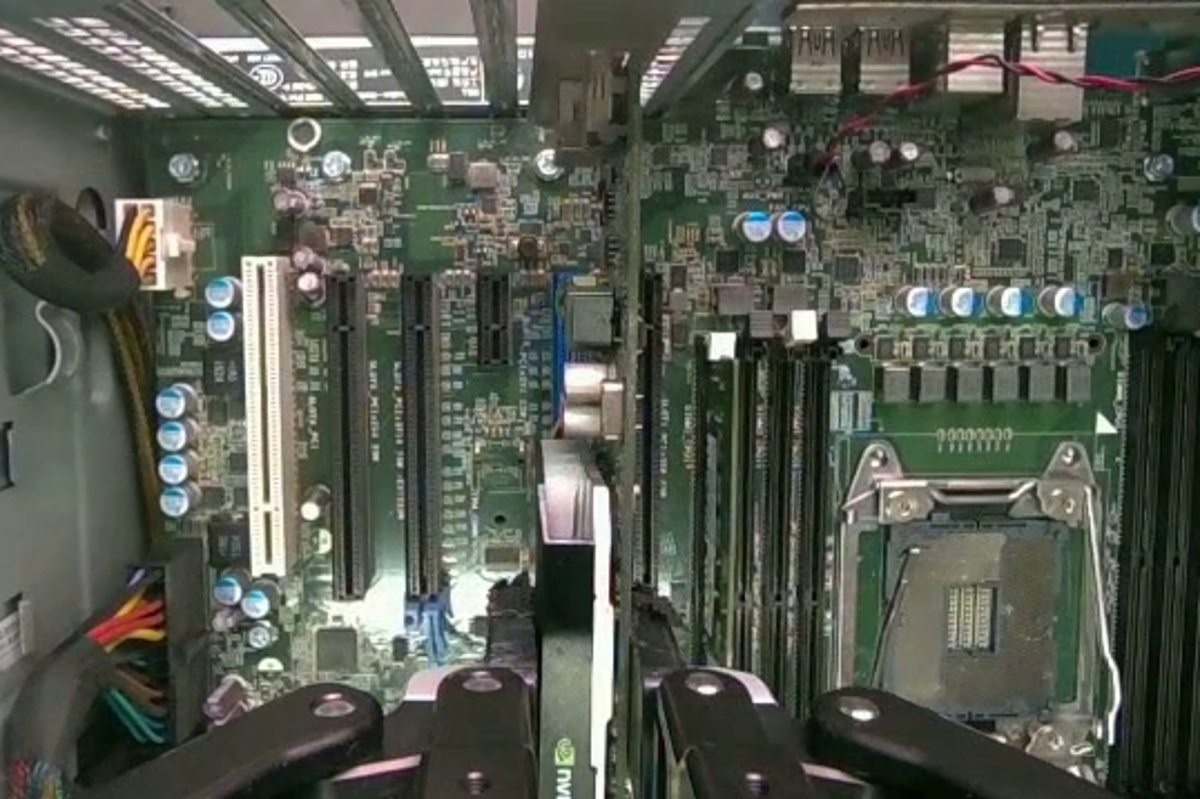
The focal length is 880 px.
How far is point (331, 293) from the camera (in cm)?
23.7
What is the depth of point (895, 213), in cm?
24.3
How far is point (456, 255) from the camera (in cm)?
24.3
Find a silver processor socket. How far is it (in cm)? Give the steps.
Position in the image: (975, 610)
Endpoints: (839, 585), (1102, 585)
Size in pixels = 1102 - 839 = 263 px
Actual size ≈ 7.7 cm
Depth = focal length × actual size / size in pixels = 880 × 7.7 / 263 = 25.8 cm
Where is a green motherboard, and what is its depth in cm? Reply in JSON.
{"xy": [451, 222], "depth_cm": 24.3}
